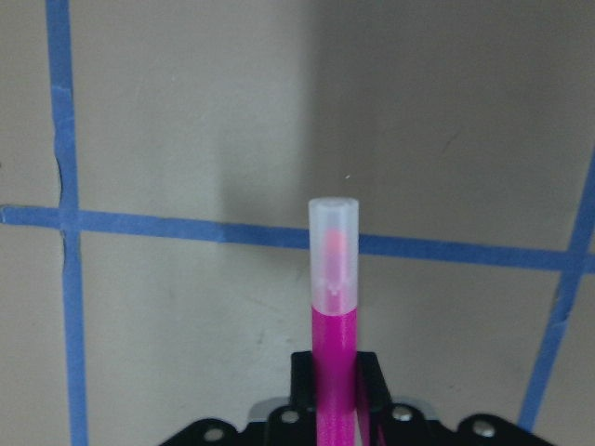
Operator: Is the spot at (244, 317) nearer the camera than the spot at (500, 95), or is it the reverse? Use a full sentence.
Robot: Comparing the spot at (244, 317) and the spot at (500, 95), the smaller distance from the camera belongs to the spot at (500, 95).
Operator: Is the spot at (165, 19) nearer the camera than the spot at (137, 240), or is it the reverse? Use a full sentence.
Robot: Comparing the spot at (165, 19) and the spot at (137, 240), the smaller distance from the camera belongs to the spot at (165, 19).
Operator: Determine whether the spot at (317, 181) is positioned at a distance of less than 9cm from the camera. Answer yes or no.
Robot: no
Operator: What's the depth of the spot at (526, 168) in this frame? Use a full sentence.
Robot: The distance between the lens and the spot at (526, 168) is 19.6cm.
Operator: Need depth of the spot at (341, 127) from the camera. Use a full sentence.
Robot: Relative to the camera, the spot at (341, 127) sits at a depth of 19.2cm.
Operator: Next, the distance between the spot at (341, 127) and the spot at (317, 181). Use a full sentence.
Robot: Going straight from the spot at (341, 127) to the spot at (317, 181) covers 2.6cm.
Operator: How far does the spot at (165, 19) sit from the spot at (244, 317)? Use a full sentence.
Robot: The spot at (244, 317) and the spot at (165, 19) sit about 14.1cm from each other.
Operator: How much distance lies between the spot at (137, 240) and the spot at (500, 95), point to point? Use a full sentence.
Robot: Measured point to point, the spot at (137, 240) and the spot at (500, 95) are 17.9cm apart.
